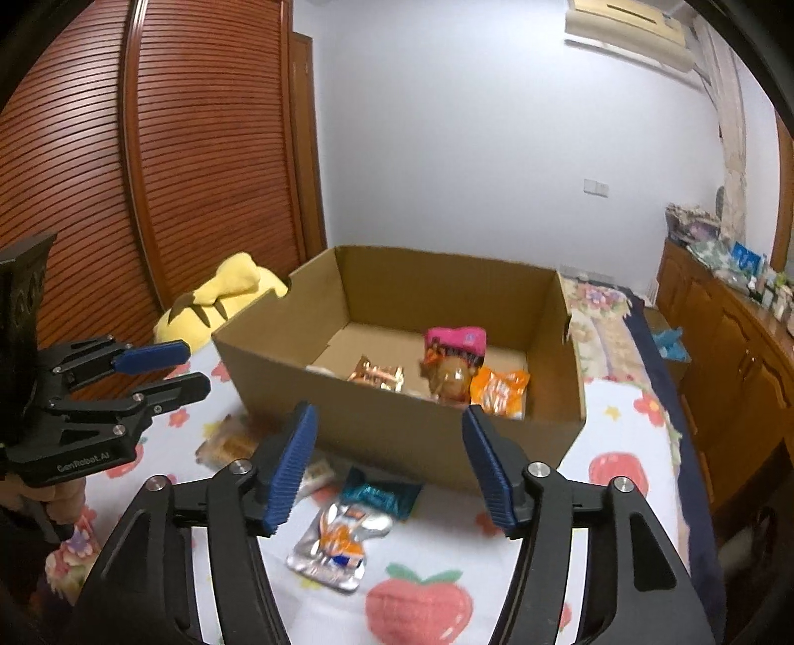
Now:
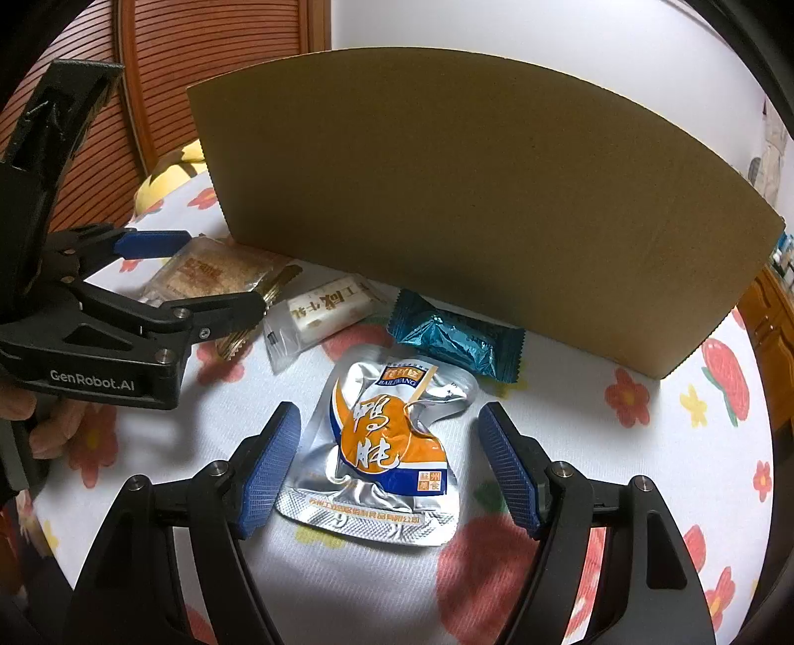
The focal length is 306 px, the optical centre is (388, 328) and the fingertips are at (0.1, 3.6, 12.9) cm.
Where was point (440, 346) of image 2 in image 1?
[369, 500]
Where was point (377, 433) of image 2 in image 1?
[335, 538]
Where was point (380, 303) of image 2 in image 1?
[340, 475]
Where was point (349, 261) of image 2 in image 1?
[324, 445]
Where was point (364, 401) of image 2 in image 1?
[333, 524]
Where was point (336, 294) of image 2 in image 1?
[317, 470]
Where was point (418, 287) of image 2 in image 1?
[362, 461]
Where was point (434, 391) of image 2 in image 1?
[366, 524]
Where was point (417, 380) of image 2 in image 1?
[359, 517]
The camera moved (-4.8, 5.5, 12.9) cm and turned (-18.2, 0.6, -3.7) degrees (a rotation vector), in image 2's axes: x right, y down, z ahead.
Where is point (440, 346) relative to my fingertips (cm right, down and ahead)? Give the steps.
Same point in image 1: (369, 500)
Lens distortion: too large to triangulate
Depth: about 12.7 cm
Right of the camera = (x - centre x) * depth / focal length = (440 - 388) * 12.7 / 306 = 2.2 cm
Down from the camera = (y - centre y) * depth / focal length = (346 - 328) * 12.7 / 306 = 0.7 cm
From the fingertips = (right, down, depth) - fingertips = (2.2, 0.7, 12.7) - (0.1, 3.6, 12.9) = (2.1, -2.9, -0.2) cm
Between the fingers? no
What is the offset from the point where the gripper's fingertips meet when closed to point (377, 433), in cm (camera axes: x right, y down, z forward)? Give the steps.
Same point in image 1: (335, 538)
Lens distortion: too large to triangulate
Depth: about 10.2 cm
Right of the camera = (x - centre x) * depth / focal length = (377 - 388) * 10.2 / 306 = -0.4 cm
Down from the camera = (y - centre y) * depth / focal length = (433 - 328) * 10.2 / 306 = 3.5 cm
From the fingertips = (right, down, depth) - fingertips = (-0.4, 3.5, 10.2) - (0.1, 3.6, 12.9) = (-0.5, -0.1, -2.7) cm
Between the fingers? maybe
